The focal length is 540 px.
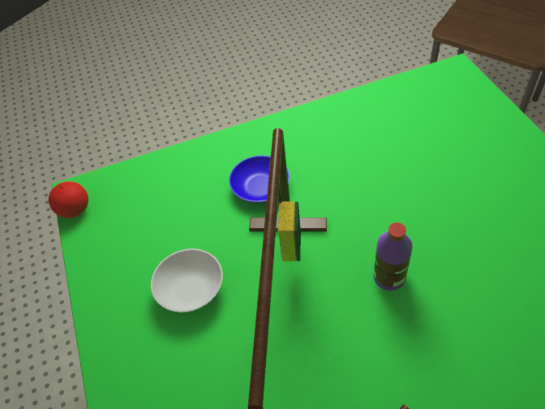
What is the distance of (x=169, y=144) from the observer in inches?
94.96

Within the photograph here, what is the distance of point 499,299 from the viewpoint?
0.969m

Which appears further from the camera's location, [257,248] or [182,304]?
[257,248]

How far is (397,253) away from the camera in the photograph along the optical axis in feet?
2.987

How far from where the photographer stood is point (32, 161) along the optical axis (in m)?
2.418

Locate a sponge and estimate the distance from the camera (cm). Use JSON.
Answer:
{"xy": [289, 231], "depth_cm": 89.9}

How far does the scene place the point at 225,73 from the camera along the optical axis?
268.9cm

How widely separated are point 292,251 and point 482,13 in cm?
159.3

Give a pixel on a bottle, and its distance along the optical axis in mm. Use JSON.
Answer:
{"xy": [392, 257], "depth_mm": 915}

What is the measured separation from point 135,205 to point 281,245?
15.93 inches

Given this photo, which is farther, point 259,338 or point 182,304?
point 182,304

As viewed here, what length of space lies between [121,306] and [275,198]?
423mm

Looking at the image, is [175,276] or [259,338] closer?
[259,338]

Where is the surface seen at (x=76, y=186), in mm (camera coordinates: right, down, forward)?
(-411, -38, 1145)

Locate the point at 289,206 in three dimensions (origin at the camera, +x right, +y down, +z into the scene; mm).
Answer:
(29, 4, 930)

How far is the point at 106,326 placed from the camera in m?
1.009

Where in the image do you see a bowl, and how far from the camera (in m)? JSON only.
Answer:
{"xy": [251, 178], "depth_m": 1.195}

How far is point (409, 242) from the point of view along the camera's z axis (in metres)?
0.924

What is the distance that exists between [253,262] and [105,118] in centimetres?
174.1

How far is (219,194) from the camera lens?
1181mm
